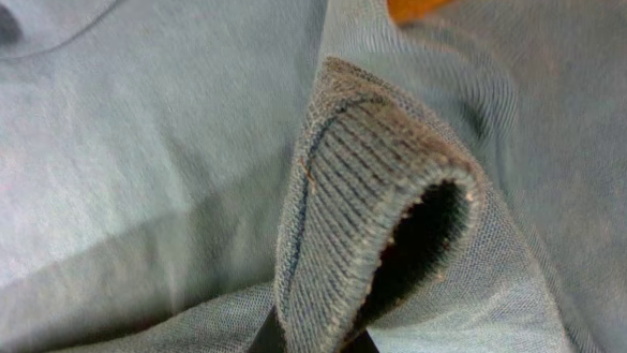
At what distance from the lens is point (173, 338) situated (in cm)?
22.2

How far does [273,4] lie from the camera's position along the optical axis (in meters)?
0.161

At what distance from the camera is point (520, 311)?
0.143 meters

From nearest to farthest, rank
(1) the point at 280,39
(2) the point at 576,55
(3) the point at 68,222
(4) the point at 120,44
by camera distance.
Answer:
(2) the point at 576,55 → (1) the point at 280,39 → (4) the point at 120,44 → (3) the point at 68,222

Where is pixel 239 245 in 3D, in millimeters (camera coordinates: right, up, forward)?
(-41, -39, 196)

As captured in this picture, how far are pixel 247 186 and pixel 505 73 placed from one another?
5.10 inches

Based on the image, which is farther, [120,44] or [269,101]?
[120,44]

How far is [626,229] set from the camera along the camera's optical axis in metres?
0.134

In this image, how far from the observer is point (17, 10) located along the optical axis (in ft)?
0.694

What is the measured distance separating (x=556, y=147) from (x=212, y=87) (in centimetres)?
15.9

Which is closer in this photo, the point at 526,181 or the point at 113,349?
the point at 526,181

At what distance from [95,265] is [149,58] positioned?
148mm

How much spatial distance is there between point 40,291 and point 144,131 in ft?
0.563

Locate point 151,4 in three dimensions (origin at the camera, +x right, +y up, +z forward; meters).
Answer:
(-0.084, 0.090, 0.181)

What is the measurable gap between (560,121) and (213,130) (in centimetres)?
15.8

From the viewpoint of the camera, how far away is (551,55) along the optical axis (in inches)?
5.10

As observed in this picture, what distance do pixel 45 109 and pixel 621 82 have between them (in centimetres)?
30.1

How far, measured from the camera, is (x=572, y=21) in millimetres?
126

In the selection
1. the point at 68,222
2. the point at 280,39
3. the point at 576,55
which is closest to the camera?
the point at 576,55

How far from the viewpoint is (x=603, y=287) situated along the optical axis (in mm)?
141

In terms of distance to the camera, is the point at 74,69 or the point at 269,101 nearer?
the point at 269,101

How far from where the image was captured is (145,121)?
0.199 m

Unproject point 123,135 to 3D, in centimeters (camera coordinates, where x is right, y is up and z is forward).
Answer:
(-11.2, 2.4, 20.7)
